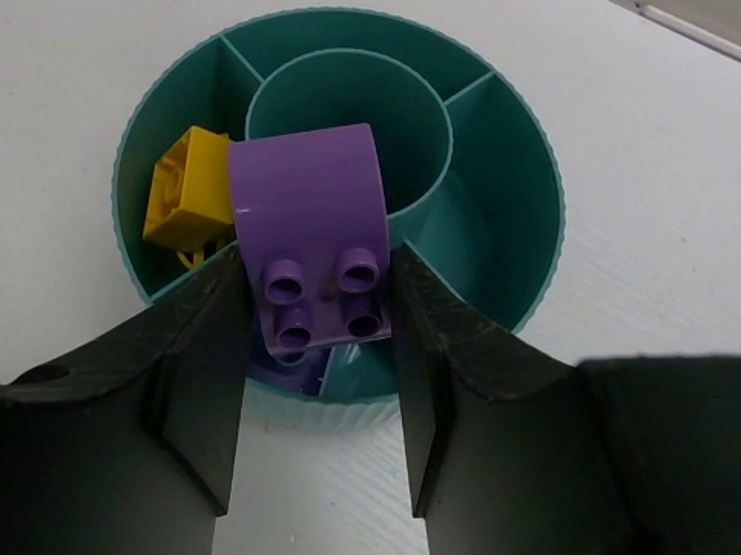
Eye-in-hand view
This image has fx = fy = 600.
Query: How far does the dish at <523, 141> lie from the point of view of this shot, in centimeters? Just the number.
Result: 22.4
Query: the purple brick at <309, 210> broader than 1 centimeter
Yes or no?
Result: yes
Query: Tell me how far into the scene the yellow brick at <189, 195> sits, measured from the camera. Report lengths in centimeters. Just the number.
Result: 19.4
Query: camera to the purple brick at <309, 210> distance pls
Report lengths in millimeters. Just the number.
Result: 130
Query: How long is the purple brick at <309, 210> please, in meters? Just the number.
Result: 0.052
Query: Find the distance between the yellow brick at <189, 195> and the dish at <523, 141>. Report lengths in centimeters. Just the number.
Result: 12.3
